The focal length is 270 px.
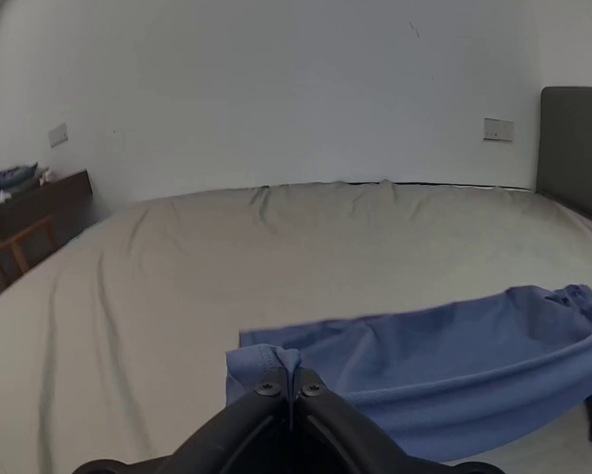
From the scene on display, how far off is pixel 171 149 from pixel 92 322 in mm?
895

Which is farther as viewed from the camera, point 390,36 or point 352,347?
point 390,36

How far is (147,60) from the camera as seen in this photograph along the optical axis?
0.91 metres

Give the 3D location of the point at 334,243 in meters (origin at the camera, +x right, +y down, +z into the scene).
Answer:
(0.085, 0.015, 0.590)

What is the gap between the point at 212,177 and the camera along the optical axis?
1117 mm

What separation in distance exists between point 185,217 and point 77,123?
3.056 feet

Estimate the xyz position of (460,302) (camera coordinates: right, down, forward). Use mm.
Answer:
(257, 99, 367)

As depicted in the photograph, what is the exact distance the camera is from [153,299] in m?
0.44

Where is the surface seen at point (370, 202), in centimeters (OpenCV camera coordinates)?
(23.7, -11.1, 83.9)

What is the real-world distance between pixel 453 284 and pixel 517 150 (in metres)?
1.03

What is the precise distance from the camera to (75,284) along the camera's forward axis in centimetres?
50.4

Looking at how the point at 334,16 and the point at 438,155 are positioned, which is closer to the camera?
the point at 334,16

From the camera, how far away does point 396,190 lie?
950 mm

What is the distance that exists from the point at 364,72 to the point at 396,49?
0.552 feet

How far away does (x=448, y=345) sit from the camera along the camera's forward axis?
295 millimetres

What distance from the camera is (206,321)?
1.257 ft

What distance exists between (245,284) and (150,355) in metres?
0.21

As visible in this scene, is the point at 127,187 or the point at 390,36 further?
the point at 127,187

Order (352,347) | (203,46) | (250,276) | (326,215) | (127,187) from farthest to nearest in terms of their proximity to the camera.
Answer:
(127,187) > (203,46) > (326,215) > (250,276) > (352,347)

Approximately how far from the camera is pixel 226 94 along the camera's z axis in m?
0.97

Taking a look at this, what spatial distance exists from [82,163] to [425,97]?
1655 millimetres

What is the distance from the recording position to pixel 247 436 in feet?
0.20

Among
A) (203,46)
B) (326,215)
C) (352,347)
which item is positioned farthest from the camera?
(203,46)
